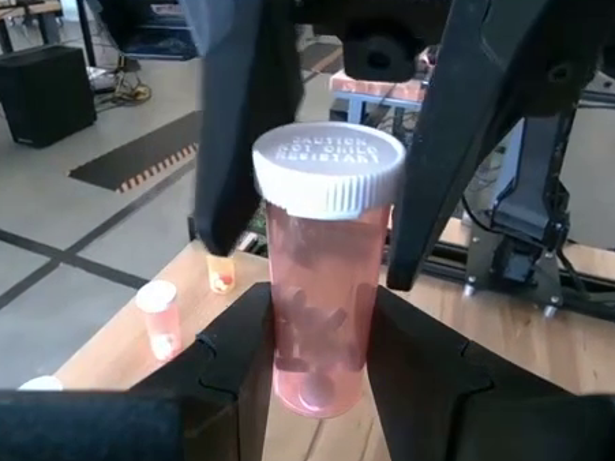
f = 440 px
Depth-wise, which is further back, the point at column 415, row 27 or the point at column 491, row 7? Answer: The point at column 415, row 27
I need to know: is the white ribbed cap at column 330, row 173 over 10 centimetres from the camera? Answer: No
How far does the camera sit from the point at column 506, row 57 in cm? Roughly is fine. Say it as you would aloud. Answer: Nine centimetres
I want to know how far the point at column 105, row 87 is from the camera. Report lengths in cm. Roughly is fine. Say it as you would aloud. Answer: Three hundred seventy-one centimetres
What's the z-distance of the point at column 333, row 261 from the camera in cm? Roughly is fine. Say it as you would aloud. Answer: Eight centimetres
